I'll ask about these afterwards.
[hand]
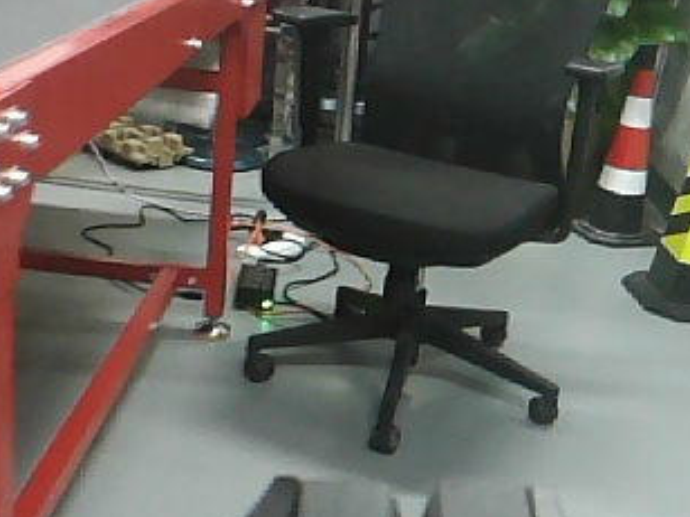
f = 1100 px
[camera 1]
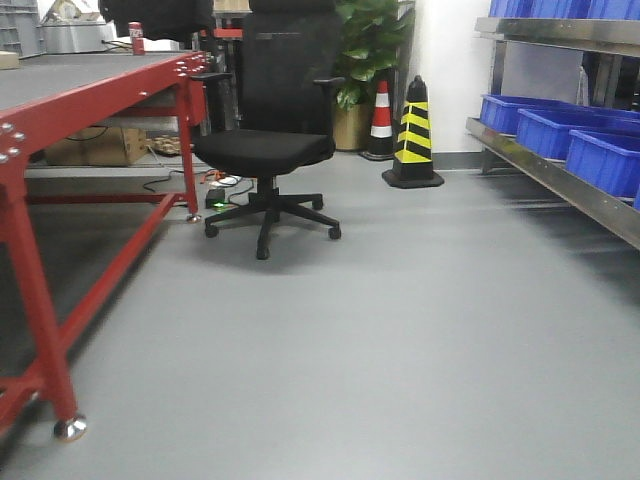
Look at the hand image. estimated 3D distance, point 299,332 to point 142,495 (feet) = 1.7
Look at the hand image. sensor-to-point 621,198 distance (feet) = 10.4
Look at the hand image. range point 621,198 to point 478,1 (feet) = 3.8
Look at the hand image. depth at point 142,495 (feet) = 5.8
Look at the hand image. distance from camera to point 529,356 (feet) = 8.0
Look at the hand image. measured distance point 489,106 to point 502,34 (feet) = 0.5
